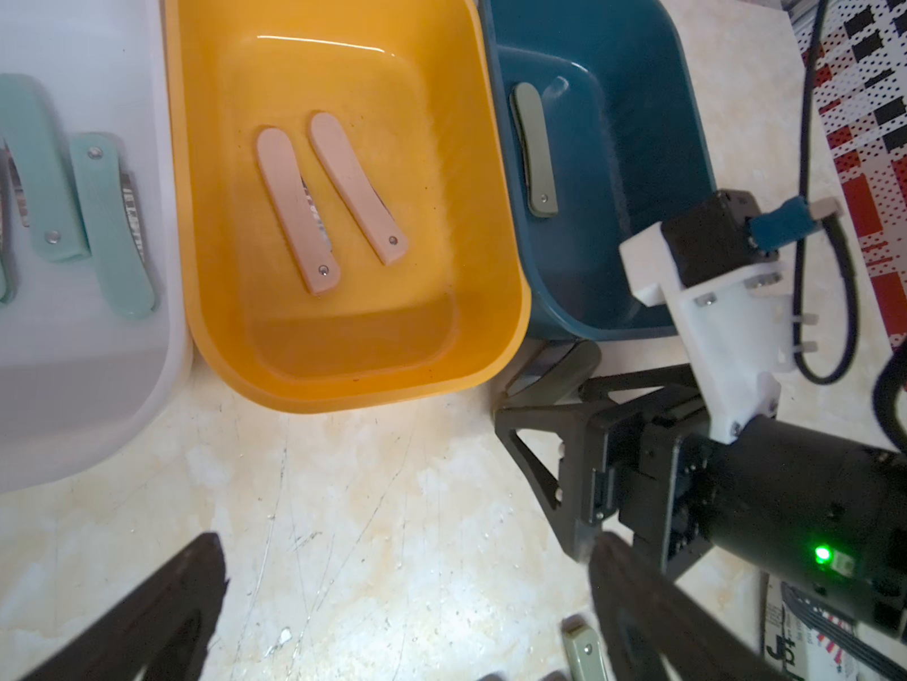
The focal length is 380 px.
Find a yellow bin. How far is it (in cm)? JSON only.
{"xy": [419, 327], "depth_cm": 24.7}
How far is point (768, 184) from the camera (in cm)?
38.1
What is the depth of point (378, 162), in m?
0.258
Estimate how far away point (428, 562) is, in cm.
22.8
